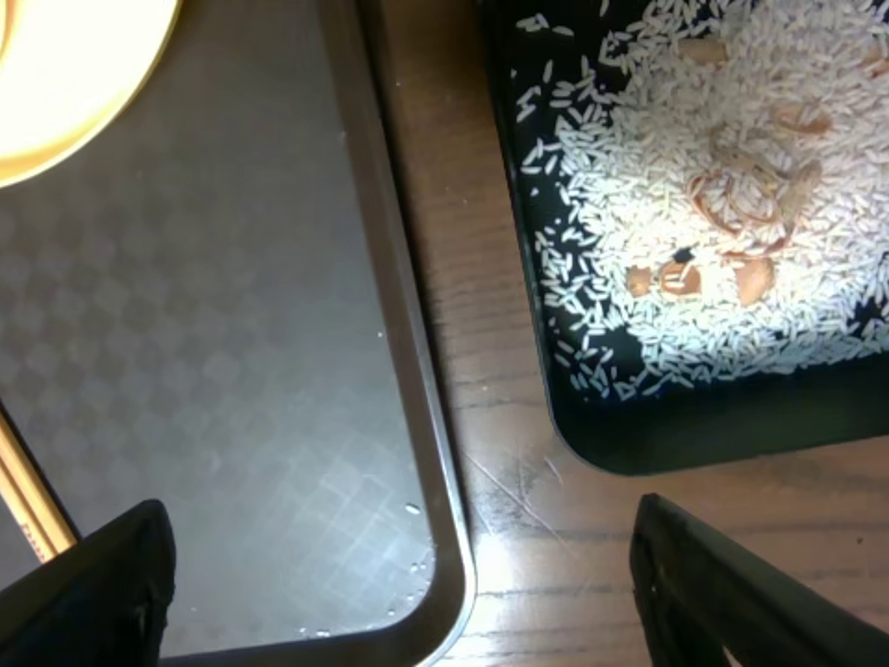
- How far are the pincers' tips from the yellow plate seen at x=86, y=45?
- 20.5 cm
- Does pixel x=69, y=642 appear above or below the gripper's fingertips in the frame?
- below
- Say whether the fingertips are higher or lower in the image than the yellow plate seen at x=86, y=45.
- lower
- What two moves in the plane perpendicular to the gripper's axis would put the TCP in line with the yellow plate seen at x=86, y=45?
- 10.7 cm to the left, 7.5 cm up
